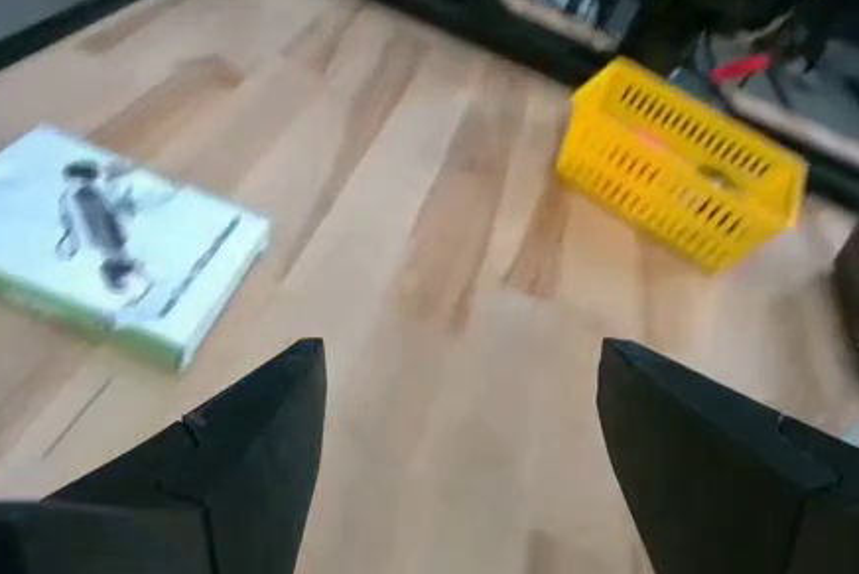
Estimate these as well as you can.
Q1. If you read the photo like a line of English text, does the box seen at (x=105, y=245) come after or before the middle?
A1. before

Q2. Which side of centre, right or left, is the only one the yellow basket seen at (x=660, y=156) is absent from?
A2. left

